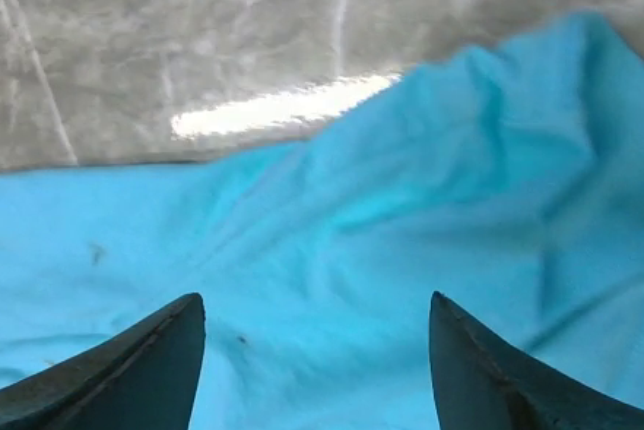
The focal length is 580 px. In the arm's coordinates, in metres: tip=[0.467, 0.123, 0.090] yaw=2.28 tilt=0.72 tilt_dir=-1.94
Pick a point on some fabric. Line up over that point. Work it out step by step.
Fabric: pixel (529, 180)
Spot straight below the gripper: (395, 241)
Error right in the picture ≈ 0.045 m
Error up in the picture ≈ 0.026 m
Picture right, in the arm's axes = (cos(yaw), sin(yaw)) = (cos(2.28), sin(2.28)) = (-0.651, 0.759)
Picture up, in the arm's axes = (-sin(yaw), cos(yaw)) = (-0.759, -0.651)
Move = error right × picture right + error up × picture up = 0.045 × (-0.651, 0.759) + 0.026 × (-0.759, -0.651) = (-0.049, 0.017) m
New position = tip + move = (0.467, 0.123) + (-0.049, 0.017) = (0.418, 0.140) m
Length of the move = √((-0.049)² + 0.017²) = 0.052 m
Lined up to begin with (within 0.02 m)? 0.052 ≥ 0.02, so no
